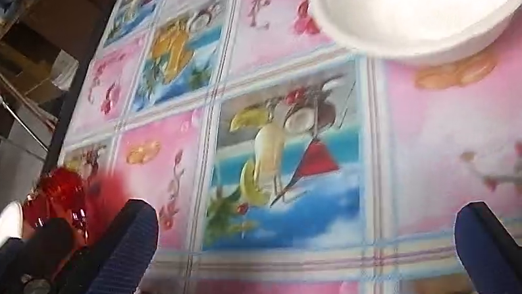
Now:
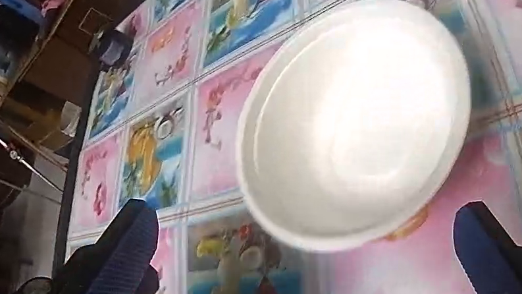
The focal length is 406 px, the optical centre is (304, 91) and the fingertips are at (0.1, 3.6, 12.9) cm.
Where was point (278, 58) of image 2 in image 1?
out of view
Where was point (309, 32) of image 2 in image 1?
out of view
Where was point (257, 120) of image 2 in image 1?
out of view
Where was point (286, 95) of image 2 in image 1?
out of view
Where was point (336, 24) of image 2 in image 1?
out of view
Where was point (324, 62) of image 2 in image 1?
out of view
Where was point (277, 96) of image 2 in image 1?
out of view
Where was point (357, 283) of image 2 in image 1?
[424, 130]
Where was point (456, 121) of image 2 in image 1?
out of view
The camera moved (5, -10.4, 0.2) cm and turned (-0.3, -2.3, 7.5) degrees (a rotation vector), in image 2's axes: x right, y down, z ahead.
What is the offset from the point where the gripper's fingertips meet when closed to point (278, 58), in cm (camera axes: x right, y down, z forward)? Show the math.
Match in image 1: out of view, so can't triangulate
Depth ~ 27.2 cm
Right of the camera = (x - centre x) * depth / focal length = (278 - 304) * 27.2 / 406 = -1.7 cm
Down from the camera = (y - centre y) * depth / focal length = (58 - 91) * 27.2 / 406 = -2.2 cm
From the fingertips = (right, down, depth) - fingertips = (-1.7, -2.2, 27.2) - (0.1, 3.6, 12.9) = (-1.8, -5.8, 14.3) cm
Would the fingertips close on that exact spot? no
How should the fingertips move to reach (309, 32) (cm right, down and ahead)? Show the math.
Match in image 1: out of view, so can't triangulate
Depth ~ 26.6 cm
Right of the camera = (x - centre x) * depth / focal length = (309 - 304) * 26.6 / 406 = 0.3 cm
Down from the camera = (y - centre y) * depth / focal length = (32 - 91) * 26.6 / 406 = -3.9 cm
From the fingertips = (right, down, depth) - fingertips = (0.3, -3.9, 26.6) - (0.1, 3.6, 12.9) = (0.2, -7.5, 13.7) cm
Would the fingertips close on that exact spot? no
